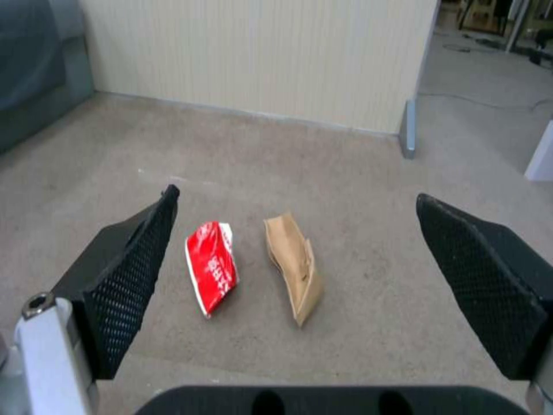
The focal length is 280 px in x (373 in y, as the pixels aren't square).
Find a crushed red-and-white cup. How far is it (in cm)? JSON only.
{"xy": [208, 248], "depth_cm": 55.4}
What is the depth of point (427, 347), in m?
0.491
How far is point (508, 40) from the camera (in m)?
2.762
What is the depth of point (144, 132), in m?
0.950
